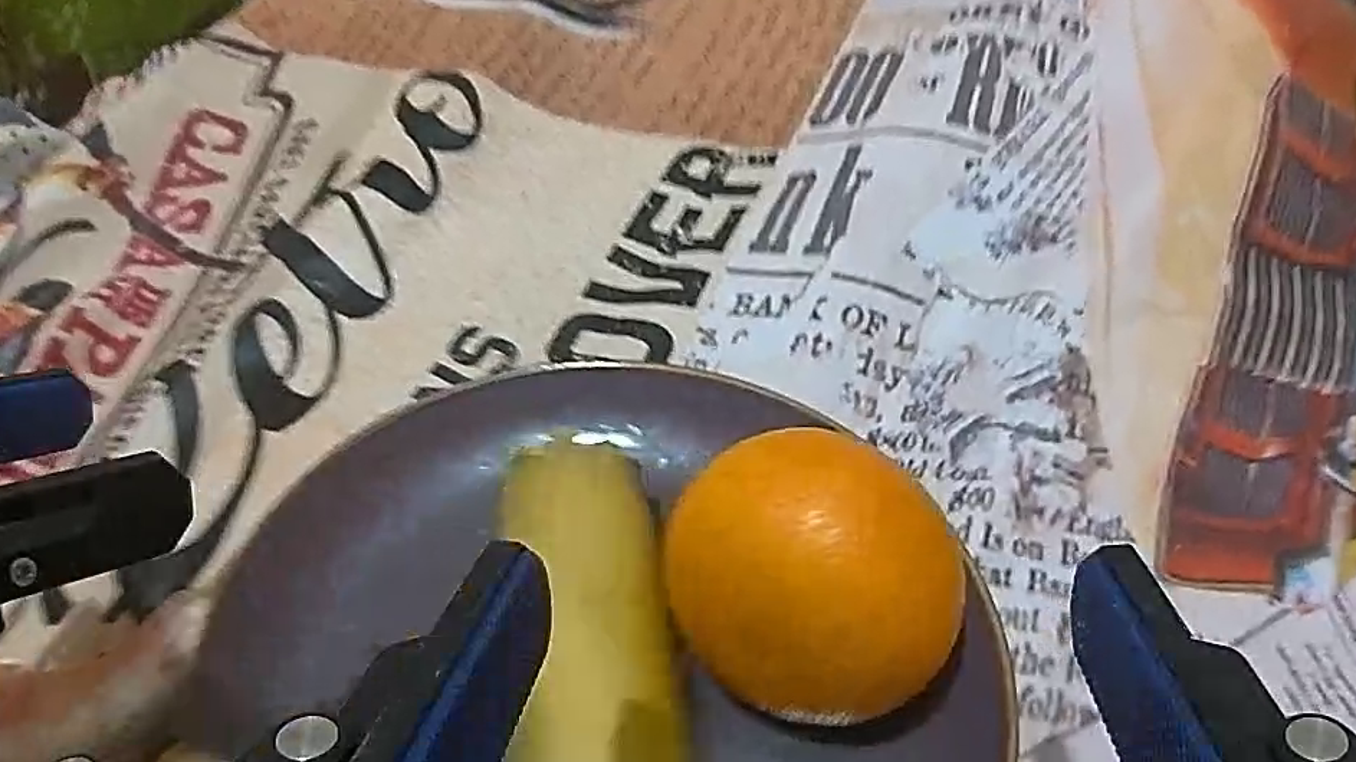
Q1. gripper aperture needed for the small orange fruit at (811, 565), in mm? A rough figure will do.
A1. 64 millimetres

